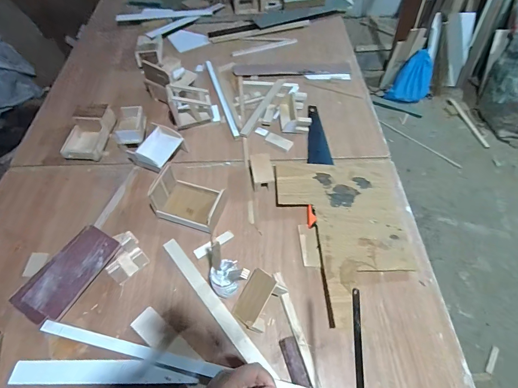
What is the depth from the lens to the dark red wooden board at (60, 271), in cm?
71.9
